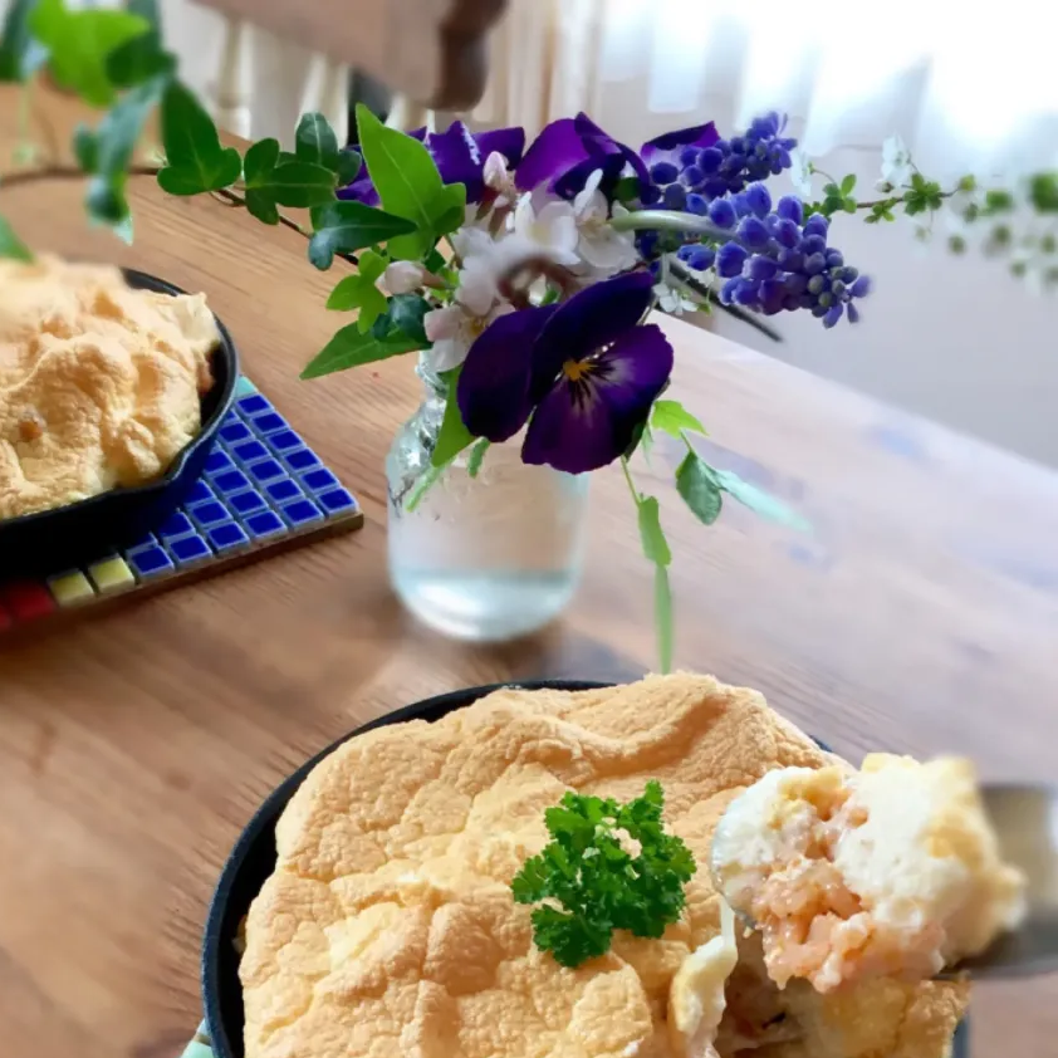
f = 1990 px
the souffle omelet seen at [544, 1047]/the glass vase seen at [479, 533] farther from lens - The glass vase
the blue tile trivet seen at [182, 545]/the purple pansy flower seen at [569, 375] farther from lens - The blue tile trivet
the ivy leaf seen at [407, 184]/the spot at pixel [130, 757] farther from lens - The spot at pixel [130, 757]
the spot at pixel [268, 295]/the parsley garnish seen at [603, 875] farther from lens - The spot at pixel [268, 295]
